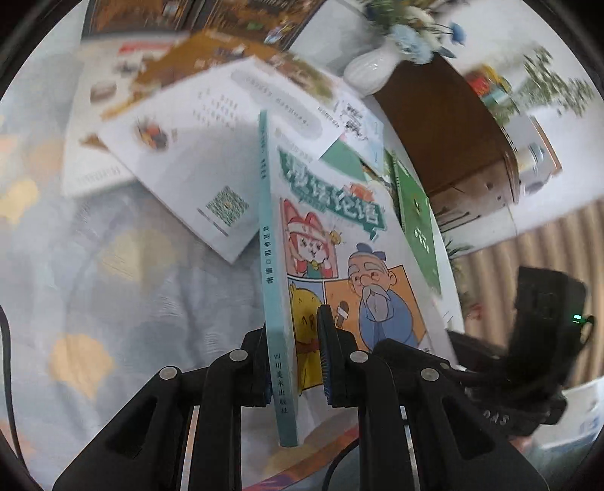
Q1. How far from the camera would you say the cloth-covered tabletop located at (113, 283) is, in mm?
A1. Close to 117 millimetres.

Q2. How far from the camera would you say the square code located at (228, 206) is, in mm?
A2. Close to 159 millimetres.

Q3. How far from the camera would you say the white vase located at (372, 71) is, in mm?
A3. Close to 360 millimetres.

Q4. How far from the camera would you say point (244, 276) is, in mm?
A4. Close to 172 millimetres.

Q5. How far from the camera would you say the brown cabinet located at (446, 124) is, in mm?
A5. Close to 376 millimetres.

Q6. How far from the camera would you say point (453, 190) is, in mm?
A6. Close to 429 millimetres.

